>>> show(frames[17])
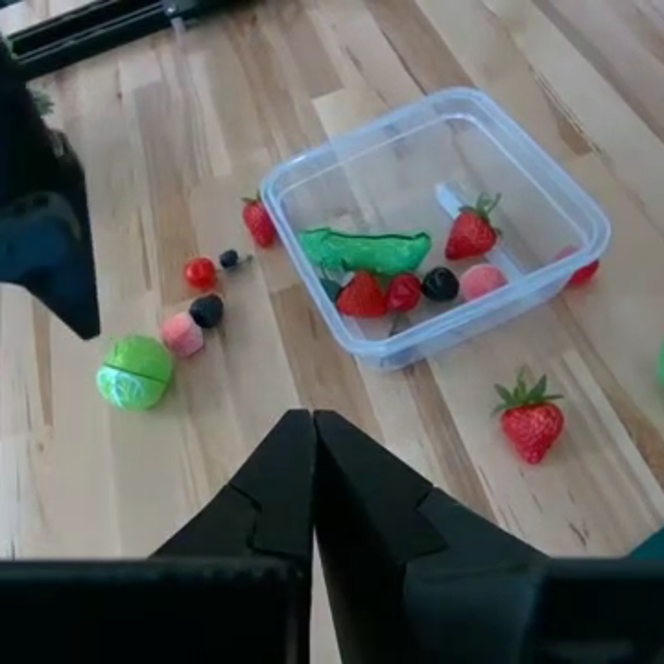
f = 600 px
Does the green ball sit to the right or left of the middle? left
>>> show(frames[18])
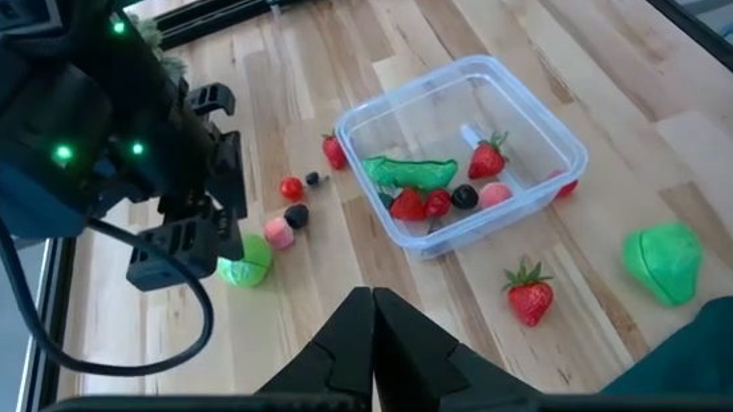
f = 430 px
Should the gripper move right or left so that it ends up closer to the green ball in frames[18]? left
